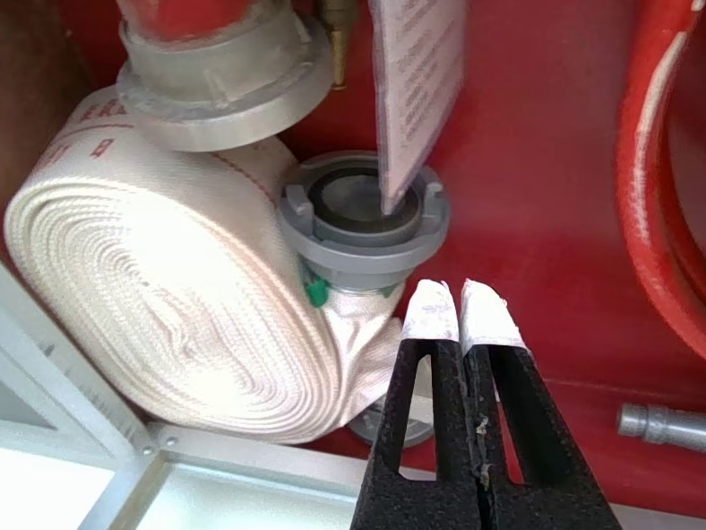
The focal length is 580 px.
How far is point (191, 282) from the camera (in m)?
0.372
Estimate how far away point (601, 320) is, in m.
0.494
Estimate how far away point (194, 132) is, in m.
0.271
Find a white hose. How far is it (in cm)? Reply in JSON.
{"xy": [150, 254], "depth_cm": 35.9}
